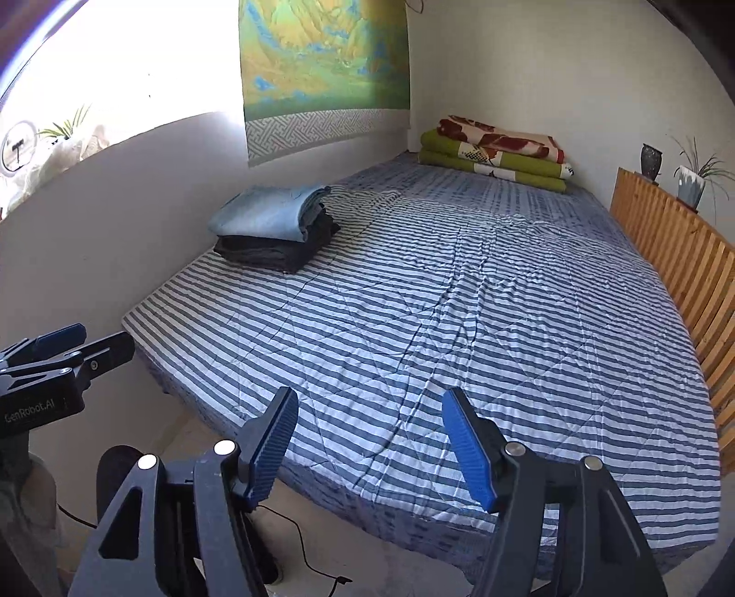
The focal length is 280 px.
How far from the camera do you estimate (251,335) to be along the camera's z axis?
446 millimetres

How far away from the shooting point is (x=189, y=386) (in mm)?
366

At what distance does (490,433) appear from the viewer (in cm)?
8.5

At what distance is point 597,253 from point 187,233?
1.192 metres

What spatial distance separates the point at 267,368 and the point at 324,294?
0.186 metres

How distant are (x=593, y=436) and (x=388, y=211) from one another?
0.792 meters

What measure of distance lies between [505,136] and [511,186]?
336mm

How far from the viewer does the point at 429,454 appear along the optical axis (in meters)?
0.284

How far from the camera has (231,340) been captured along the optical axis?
439 millimetres

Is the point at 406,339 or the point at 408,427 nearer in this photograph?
the point at 408,427

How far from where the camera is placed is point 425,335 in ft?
1.405

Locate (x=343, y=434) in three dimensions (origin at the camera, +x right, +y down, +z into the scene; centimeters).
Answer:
(-2.8, 13.5, 31.1)

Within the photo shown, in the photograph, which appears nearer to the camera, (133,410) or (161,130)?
(161,130)

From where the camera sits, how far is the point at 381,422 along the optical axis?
1.051 ft

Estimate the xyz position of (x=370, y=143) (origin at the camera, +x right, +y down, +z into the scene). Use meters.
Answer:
(0.017, -0.978, 1.363)

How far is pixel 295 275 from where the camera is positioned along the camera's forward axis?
579 mm

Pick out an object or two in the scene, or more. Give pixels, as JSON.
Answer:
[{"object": "bright window", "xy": [115, 69]}]

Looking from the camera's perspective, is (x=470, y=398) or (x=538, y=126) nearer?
(x=470, y=398)
